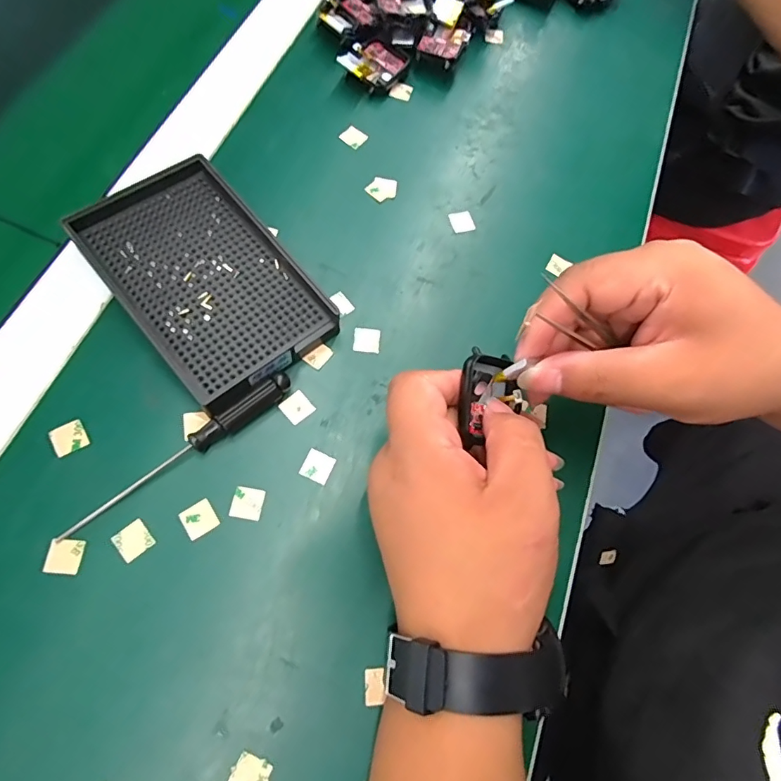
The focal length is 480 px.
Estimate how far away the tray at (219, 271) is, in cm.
27.2
